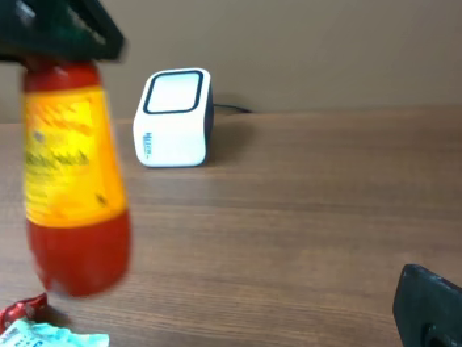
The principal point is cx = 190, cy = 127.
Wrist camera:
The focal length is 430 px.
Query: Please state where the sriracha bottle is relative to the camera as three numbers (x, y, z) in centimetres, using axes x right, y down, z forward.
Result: [-5.5, 3.4, 20.5]
